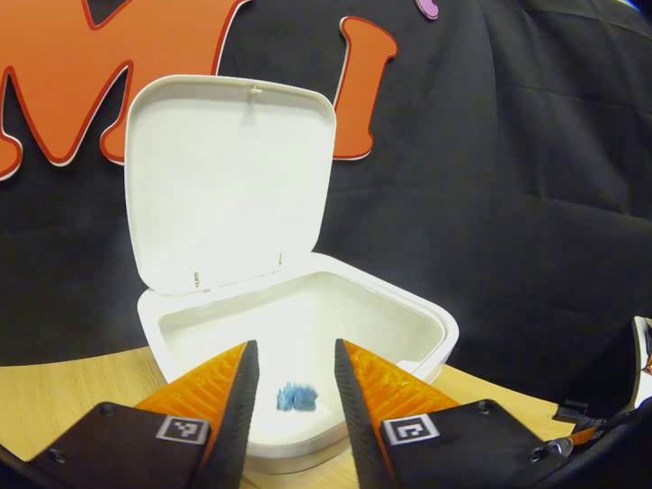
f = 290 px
The real-world distance between point (245, 394) and point (391, 392) is approximately 5.4 centimetres.
Along the camera's viewing axis, point (344, 323) is 29.9 centimetres out.
Point (245, 285) sits deeper in the scene than point (200, 413), by 18.3 centimetres.
In camera coordinates, point (391, 392) has a depth of 9.4 centimetres.
The distance between the lens and point (245, 394) is 9.2 centimetres.
distance from point (272, 241) to point (422, 383) is roughly 20.2 centimetres
Comparing how far point (272, 241) and point (422, 383) are from the camera, the nearer is point (422, 383).
